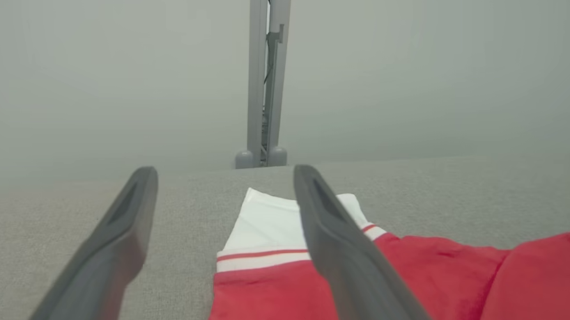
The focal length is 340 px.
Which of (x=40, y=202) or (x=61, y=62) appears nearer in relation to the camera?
(x=40, y=202)

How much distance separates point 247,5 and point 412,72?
364mm

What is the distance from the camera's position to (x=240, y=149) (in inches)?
29.19

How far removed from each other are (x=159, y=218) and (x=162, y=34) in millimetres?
382

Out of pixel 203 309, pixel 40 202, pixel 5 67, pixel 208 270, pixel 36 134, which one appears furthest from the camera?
pixel 36 134

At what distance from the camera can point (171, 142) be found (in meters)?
0.695

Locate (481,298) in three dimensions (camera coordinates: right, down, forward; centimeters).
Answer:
(15.1, 10.7, 28.7)

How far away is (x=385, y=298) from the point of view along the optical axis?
6.9 centimetres

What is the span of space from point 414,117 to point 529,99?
0.261 m

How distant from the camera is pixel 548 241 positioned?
328 millimetres

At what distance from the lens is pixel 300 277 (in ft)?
0.892

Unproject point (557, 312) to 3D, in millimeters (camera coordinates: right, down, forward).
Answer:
(202, 114, 280)

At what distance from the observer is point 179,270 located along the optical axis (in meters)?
0.288

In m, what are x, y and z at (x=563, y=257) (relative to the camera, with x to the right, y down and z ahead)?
(0.230, 0.081, 0.313)

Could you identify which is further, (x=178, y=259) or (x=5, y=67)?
(x=5, y=67)

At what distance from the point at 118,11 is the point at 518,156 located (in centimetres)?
67.2

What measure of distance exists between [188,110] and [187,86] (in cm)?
5.1

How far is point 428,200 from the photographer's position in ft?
1.350

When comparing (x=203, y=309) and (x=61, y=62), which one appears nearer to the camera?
(x=203, y=309)

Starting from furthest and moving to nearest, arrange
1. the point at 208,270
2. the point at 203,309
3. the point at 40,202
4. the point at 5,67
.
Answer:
the point at 5,67 → the point at 40,202 → the point at 208,270 → the point at 203,309

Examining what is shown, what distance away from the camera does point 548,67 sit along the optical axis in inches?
31.03

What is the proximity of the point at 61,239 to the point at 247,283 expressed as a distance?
0.643 feet

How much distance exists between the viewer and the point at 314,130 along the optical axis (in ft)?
2.521
